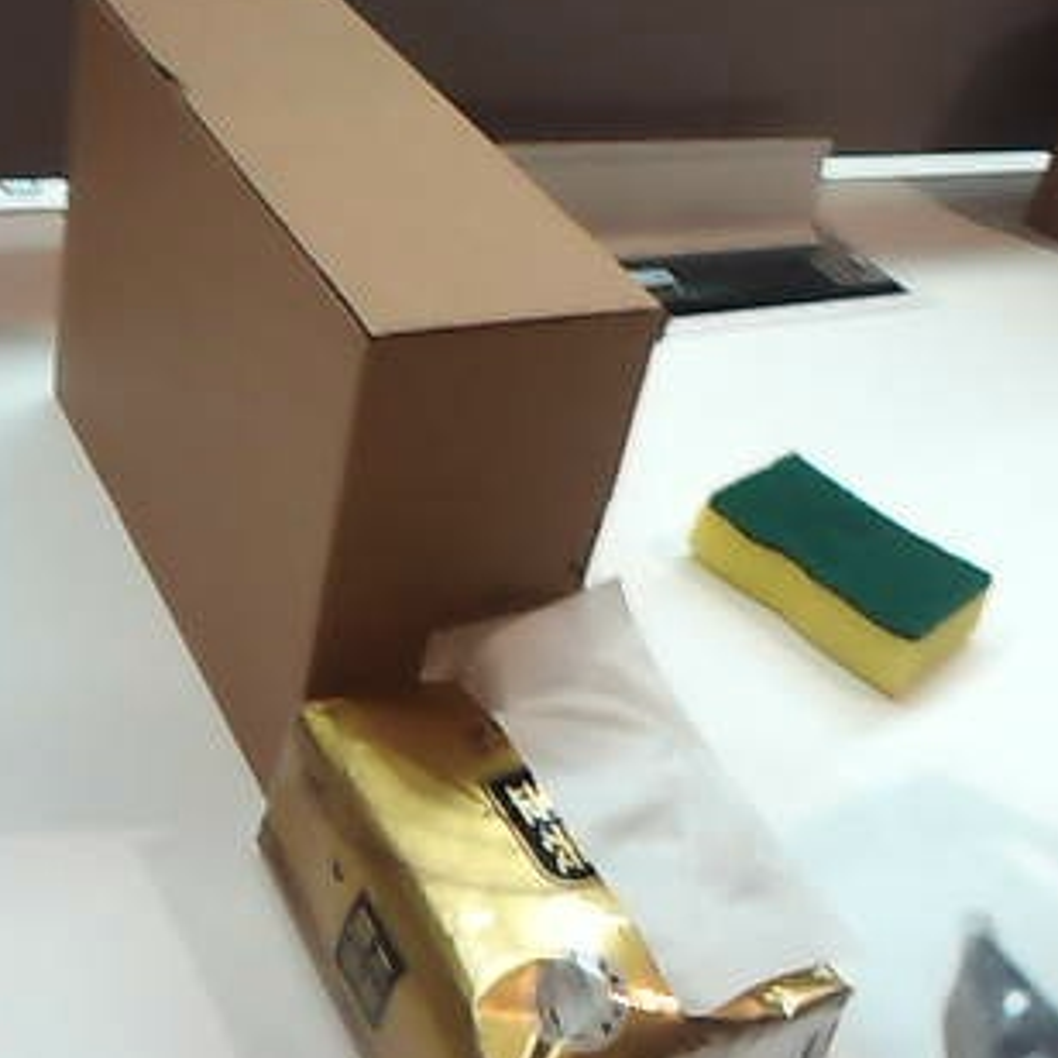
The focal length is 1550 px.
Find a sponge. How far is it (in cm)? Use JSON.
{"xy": [846, 565], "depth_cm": 60.9}
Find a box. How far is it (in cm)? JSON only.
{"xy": [328, 331], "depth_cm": 39.5}
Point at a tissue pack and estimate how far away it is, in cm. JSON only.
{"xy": [534, 949], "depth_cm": 37.1}
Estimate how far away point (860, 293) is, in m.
0.912
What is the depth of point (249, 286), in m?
0.435
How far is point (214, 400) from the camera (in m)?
0.468
